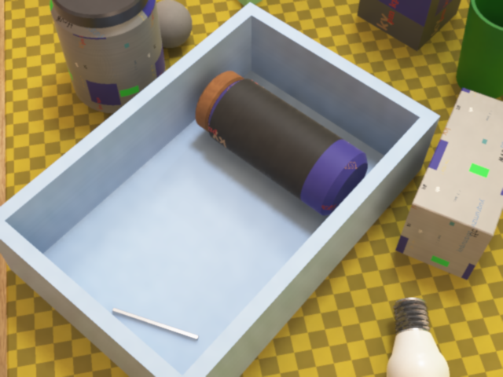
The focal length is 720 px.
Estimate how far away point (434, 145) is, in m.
0.66
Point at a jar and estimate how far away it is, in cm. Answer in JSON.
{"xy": [280, 141], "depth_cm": 58.3}
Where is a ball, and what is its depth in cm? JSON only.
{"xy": [174, 23], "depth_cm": 68.5}
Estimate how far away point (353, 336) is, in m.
0.56
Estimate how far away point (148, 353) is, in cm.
47.1
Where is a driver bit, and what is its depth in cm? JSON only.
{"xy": [156, 323], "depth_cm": 55.5}
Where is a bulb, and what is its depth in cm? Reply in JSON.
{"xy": [414, 343], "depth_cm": 51.5}
